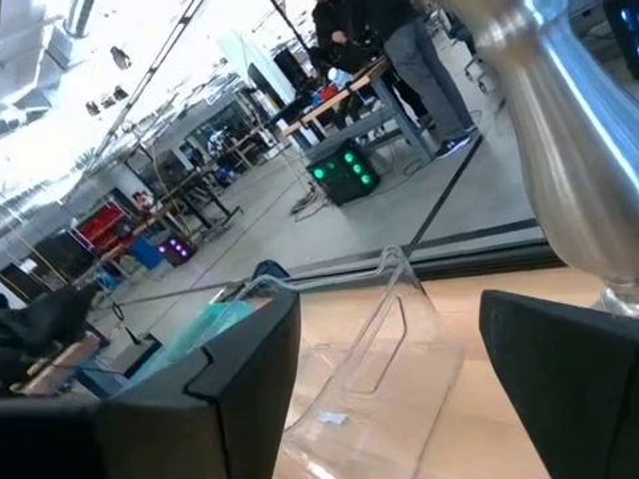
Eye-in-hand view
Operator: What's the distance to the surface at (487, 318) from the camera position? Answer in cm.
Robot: Estimated at 9.9 cm.
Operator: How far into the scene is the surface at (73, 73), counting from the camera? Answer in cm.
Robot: Roughly 482.9 cm.
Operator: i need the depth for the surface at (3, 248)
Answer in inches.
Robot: Maybe 188.1 in.
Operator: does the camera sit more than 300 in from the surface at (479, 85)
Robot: No
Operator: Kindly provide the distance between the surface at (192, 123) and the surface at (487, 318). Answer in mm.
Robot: 5523 mm
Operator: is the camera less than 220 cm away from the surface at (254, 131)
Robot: No
